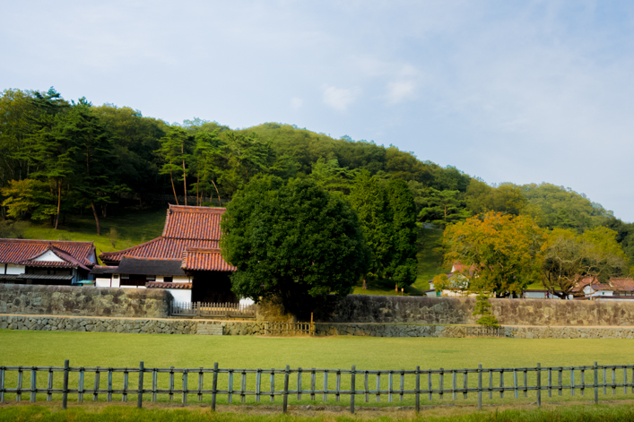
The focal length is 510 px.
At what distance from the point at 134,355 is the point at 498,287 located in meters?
23.2

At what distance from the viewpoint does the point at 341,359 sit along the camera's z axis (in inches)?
578

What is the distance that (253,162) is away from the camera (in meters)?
57.0

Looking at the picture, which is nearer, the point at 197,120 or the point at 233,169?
the point at 233,169

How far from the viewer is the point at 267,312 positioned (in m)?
25.4

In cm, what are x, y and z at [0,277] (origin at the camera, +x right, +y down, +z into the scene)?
(-1799, 387, 3105)

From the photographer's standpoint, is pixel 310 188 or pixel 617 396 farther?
pixel 310 188

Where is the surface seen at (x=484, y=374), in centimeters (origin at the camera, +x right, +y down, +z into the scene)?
(407, 399, 1184)

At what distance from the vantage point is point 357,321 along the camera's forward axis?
2747 cm

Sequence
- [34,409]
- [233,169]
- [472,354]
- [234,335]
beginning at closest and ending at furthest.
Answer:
1. [34,409]
2. [472,354]
3. [234,335]
4. [233,169]

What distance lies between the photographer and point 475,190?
67.9 meters

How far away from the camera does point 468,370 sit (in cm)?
891

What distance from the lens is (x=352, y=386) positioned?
863cm

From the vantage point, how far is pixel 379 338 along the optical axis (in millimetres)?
24264

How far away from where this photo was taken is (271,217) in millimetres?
23172

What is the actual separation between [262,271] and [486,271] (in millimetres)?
15531

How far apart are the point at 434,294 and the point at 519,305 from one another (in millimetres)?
15643

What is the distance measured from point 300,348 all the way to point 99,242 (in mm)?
33070

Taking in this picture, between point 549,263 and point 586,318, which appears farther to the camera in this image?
point 549,263

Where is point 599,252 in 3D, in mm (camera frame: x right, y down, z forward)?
(22896, 3322, 39143)

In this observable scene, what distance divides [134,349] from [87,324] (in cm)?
794

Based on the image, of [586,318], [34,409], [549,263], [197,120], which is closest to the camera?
[34,409]

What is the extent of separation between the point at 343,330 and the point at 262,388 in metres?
14.8
